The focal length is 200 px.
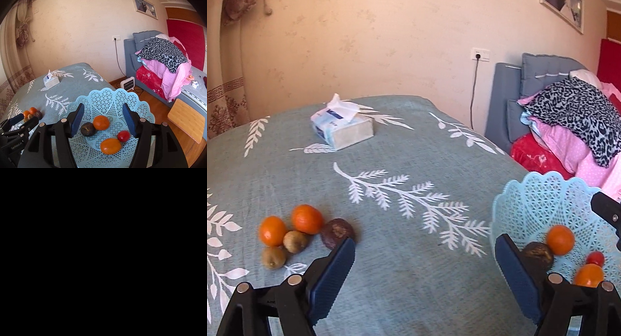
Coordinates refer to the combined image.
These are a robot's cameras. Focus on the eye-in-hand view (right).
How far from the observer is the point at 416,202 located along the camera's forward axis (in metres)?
0.271

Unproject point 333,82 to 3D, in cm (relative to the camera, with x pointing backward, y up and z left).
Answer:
(-101.3, 48.4, 45.2)

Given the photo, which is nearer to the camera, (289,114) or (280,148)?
(280,148)

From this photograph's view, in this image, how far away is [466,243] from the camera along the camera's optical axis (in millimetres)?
218

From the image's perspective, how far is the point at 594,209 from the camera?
0.400 ft

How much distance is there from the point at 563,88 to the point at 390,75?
1290mm

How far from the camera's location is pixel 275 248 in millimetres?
173

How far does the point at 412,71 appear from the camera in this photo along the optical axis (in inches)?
46.08

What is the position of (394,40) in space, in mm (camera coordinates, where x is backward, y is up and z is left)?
(-1027, 748, 124)

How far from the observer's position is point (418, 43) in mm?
1087

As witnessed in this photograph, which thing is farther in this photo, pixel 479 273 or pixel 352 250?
pixel 479 273

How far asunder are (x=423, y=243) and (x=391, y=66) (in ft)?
3.718

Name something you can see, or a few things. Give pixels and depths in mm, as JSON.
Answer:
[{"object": "dark passion fruit", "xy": [338, 229], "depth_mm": 204}, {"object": "teal tablecloth", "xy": [394, 149], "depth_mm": 382}, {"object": "tissue box", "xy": [342, 126], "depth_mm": 360}]

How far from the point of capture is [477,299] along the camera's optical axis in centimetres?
16.1

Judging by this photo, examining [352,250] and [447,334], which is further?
[447,334]

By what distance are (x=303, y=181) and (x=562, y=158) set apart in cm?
136.1

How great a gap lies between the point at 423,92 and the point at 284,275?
128.4 centimetres

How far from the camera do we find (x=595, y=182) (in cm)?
81.7
